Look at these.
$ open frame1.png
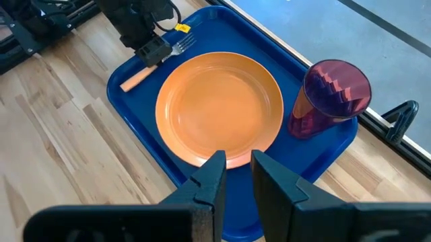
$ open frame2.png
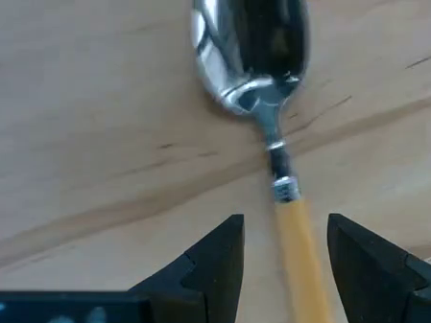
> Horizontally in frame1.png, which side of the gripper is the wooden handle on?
left
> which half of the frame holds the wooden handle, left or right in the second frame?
right
